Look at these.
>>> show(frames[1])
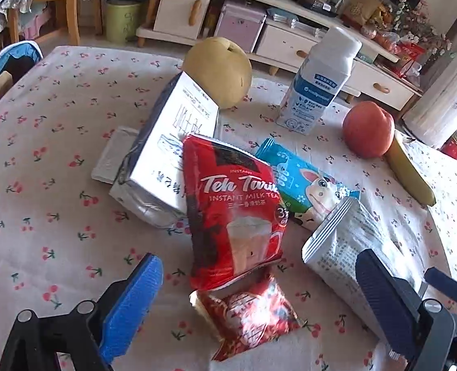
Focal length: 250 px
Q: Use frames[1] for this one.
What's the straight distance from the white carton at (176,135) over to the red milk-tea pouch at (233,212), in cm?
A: Around 7.2 cm, point to point.
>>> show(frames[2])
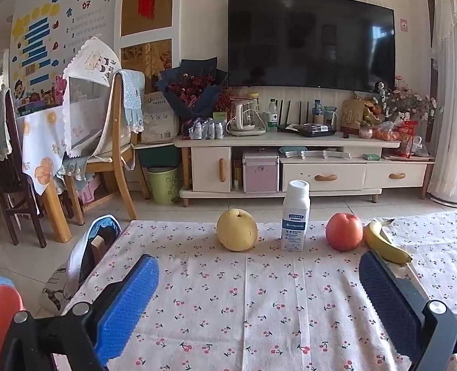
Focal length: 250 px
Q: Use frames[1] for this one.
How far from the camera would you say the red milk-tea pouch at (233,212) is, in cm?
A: The camera is 15.9 cm from the red milk-tea pouch at (233,212).
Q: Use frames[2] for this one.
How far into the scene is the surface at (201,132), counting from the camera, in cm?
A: The camera is 142.1 cm from the surface at (201,132).
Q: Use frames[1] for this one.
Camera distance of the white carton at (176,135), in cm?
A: About 18.1 cm.
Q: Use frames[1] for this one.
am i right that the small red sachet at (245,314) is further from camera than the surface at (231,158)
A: No.
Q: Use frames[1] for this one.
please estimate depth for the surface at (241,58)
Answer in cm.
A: The depth is 23.9 cm.
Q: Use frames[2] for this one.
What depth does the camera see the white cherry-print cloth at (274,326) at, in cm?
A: I'd estimate 30.4 cm.
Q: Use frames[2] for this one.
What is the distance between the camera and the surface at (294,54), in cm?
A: I'd say 144.2 cm.
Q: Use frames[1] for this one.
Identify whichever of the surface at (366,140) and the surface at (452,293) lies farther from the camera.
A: The more distant is the surface at (366,140).
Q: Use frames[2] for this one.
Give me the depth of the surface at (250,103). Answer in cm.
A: The camera is 150.9 cm from the surface at (250,103).
